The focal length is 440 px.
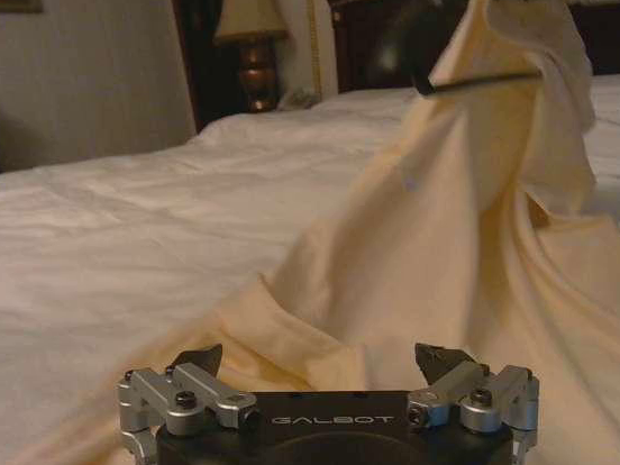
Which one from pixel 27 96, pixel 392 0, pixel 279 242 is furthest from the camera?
pixel 27 96

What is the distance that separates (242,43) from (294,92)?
0.481 m

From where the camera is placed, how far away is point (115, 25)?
332.2cm

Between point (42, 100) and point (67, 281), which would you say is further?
point (42, 100)

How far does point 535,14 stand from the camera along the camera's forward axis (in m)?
0.417

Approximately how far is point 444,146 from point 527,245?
123mm

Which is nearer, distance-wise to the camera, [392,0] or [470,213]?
[470,213]

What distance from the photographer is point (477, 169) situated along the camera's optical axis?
433mm

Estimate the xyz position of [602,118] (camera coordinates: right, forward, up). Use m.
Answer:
(0.552, 0.856, 0.215)

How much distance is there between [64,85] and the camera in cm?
316.2

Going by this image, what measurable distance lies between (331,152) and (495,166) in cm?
66.8

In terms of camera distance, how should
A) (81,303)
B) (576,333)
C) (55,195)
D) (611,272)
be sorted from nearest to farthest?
1. (576,333)
2. (611,272)
3. (81,303)
4. (55,195)

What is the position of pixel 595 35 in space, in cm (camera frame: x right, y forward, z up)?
(99.2, 158.9, 68.4)

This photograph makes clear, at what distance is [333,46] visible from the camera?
250.7 cm

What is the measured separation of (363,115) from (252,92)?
62.72 inches

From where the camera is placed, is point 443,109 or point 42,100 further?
point 42,100

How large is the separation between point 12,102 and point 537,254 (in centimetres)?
351.1

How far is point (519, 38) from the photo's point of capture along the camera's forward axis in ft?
1.340

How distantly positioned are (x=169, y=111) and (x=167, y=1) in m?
0.848

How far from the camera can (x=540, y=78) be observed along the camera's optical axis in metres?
0.431

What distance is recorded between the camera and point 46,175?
4.296ft

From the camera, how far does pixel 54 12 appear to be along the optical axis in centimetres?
304.3

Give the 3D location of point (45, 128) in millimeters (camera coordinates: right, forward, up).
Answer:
(-1897, 3122, 746)
